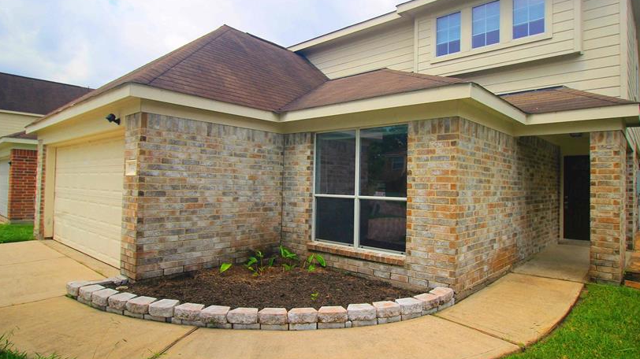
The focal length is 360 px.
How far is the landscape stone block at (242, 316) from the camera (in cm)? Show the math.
Opposite edges: (226, 315), (257, 315)
True span ≈ 34.0 cm
Span in the image = 257 - 226 = 31 px
Distance = focal length × true span / span in the image = 360 × 34.0 / 31 = 394.8 cm
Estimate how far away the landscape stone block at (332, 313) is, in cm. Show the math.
Opposite edges: (317, 314), (346, 313)
True span ≈ 32.5 cm
Span in the image = √((346 - 317)² + (314 - 313)²) = 29 px
Distance = focal length × true span / span in the image = 360 × 32.5 / 29 = 403.4 cm
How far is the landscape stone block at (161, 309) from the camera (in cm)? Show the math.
Opposite edges: (148, 306), (174, 309)
True span ≈ 29.4 cm
Span in the image = √((174 - 148)² + (309 - 306)²) = 26 px
Distance = focal length × true span / span in the image = 360 × 29.4 / 26 = 407.1 cm
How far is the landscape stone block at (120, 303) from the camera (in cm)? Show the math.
Opposite edges: (109, 296), (135, 296)
True span ≈ 30.8 cm
Span in the image = 135 - 109 = 26 px
Distance = focal length × true span / span in the image = 360 × 30.8 / 26 = 426.5 cm
